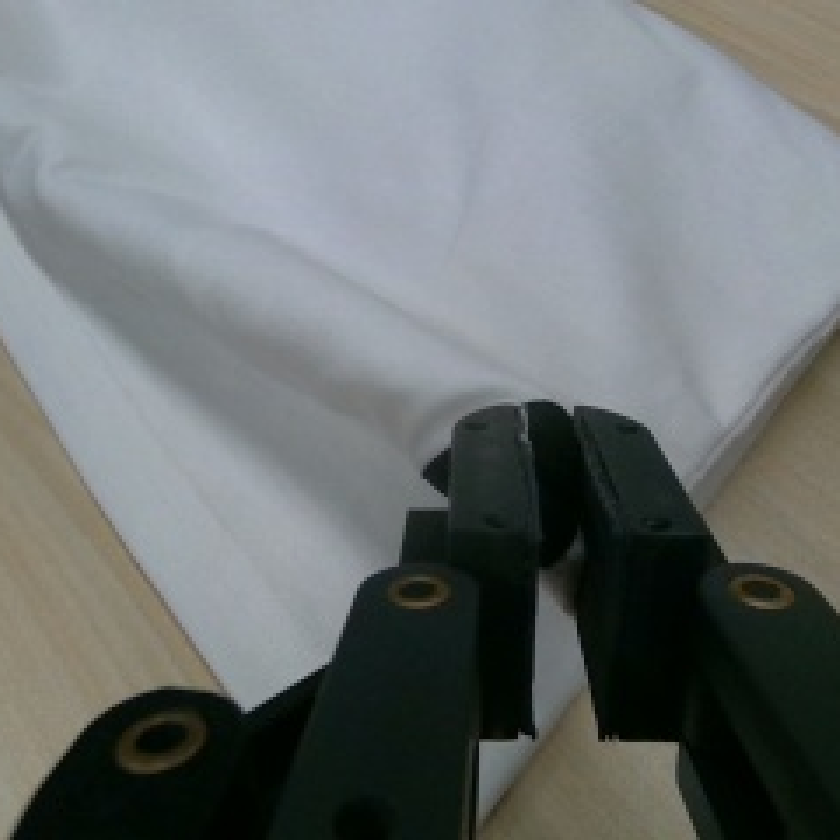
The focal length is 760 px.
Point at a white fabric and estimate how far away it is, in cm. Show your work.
Location: (383, 215)
Edge pixels: (20, 364), (712, 52)
Size in the image = sqrt((712 - 20)^2 + (364 - 52)^2) = 759 px
True size ≈ 19.9 cm
Distance from the camera = focal length * true size / size in the image = 760 * 19.9 / 759 = 19.9 cm
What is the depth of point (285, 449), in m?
0.166
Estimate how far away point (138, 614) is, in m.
0.153
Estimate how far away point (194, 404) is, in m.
0.175
